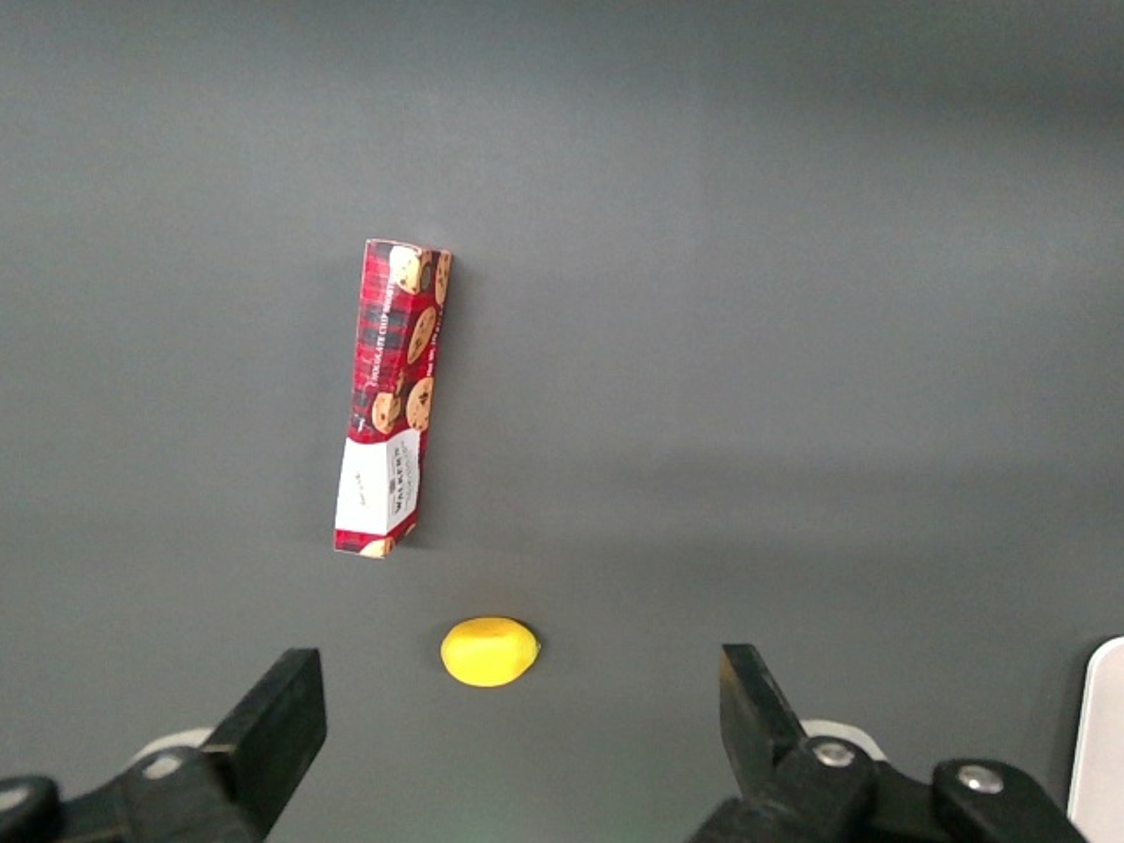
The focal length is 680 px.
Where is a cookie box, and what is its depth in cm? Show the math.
Pixel: (404, 285)
Opposite edges: (368, 555), (410, 244)
Apparent span = √((410 - 368)² + (555 - 244)²) = 314 px
Real span ≈ 22.6 cm
Depth = focal length · real span / apparent span = 680 · 22.6 / 314 = 48.9 cm
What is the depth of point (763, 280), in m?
0.544
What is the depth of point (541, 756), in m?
0.630
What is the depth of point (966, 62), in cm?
51.2
